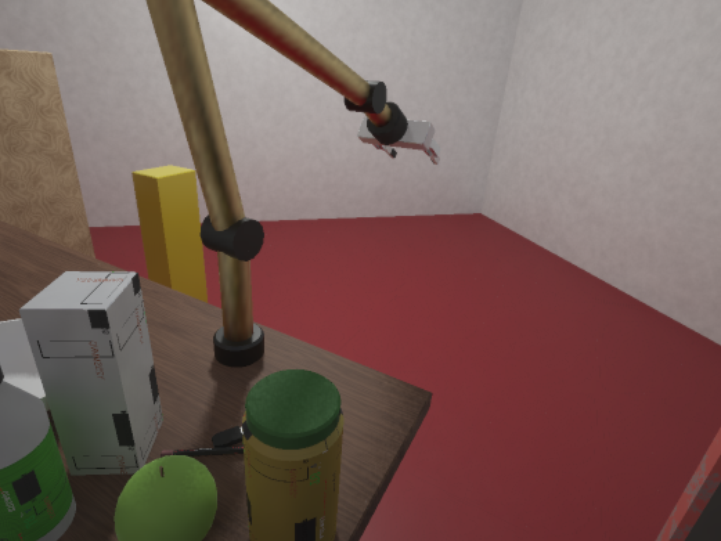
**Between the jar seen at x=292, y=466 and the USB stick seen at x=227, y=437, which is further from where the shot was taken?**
the USB stick

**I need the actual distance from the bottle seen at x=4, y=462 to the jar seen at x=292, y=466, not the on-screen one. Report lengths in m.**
about 0.210 m

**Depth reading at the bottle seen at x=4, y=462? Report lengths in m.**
about 0.288 m

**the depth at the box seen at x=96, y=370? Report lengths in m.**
about 0.347 m

